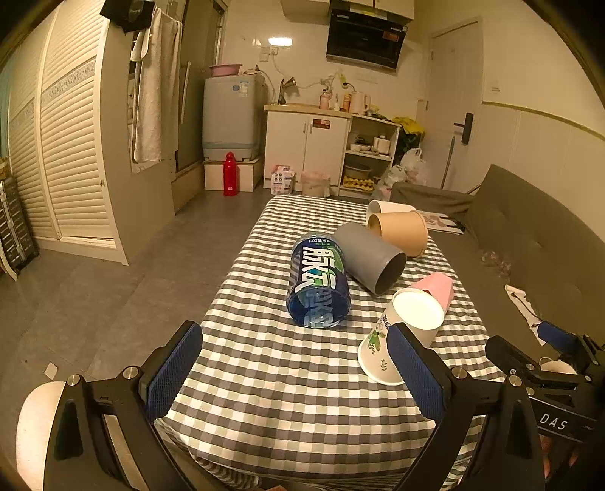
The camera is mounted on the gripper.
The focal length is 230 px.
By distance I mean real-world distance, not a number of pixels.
distance between the spot at (x=317, y=356) and the spot at (x=436, y=108) - 236.6 cm
the spot at (x=390, y=149) camera depth - 193.7 cm
estimated depth of the spot at (x=360, y=317) - 27.5 cm
more distant: the spot at (x=165, y=286) or the spot at (x=311, y=372) - the spot at (x=165, y=286)
depth gap the spot at (x=436, y=108) vs the spot at (x=317, y=356) - 129.5 cm
estimated 3D distance, the spot at (x=233, y=403) to the spot at (x=360, y=317) - 17.9 cm
camera depth of the spot at (x=233, y=403) - 17.2 cm
